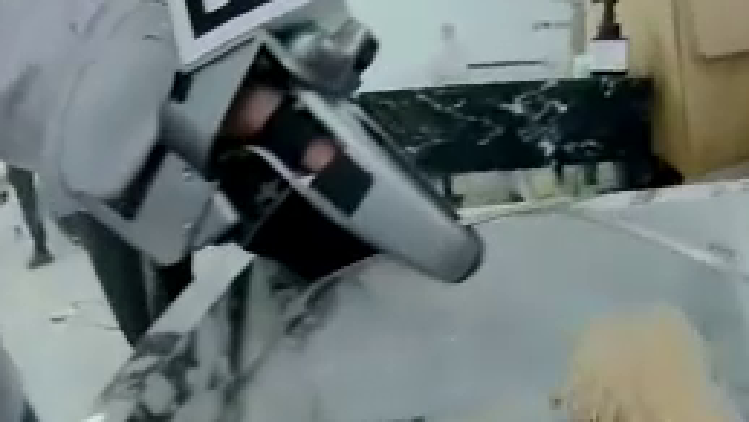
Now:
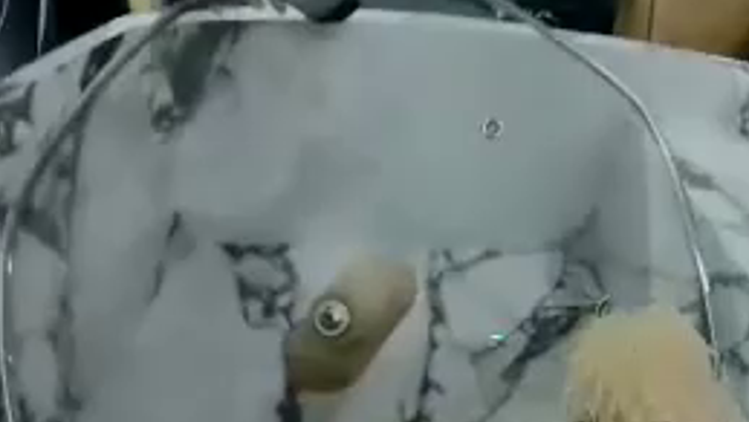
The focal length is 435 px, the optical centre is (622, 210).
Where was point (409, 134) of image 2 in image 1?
[525, 305]
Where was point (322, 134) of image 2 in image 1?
[449, 317]
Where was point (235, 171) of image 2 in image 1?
[371, 358]
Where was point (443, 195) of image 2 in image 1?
[559, 349]
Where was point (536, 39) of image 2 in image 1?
[624, 208]
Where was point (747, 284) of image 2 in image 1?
out of view
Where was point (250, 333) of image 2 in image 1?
out of view
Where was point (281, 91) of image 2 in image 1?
[410, 287]
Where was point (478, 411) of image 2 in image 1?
out of view
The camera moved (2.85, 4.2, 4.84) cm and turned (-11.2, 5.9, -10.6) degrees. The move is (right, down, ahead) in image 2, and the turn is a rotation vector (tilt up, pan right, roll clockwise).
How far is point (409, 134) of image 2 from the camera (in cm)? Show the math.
Same point in image 1: (525, 305)
Lens distortion: too large to triangulate
Depth by eye ≈ 26.8 cm
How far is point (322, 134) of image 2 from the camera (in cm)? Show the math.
Same point in image 1: (449, 317)
Lens distortion: too large to triangulate
Depth by eye ≈ 24.8 cm
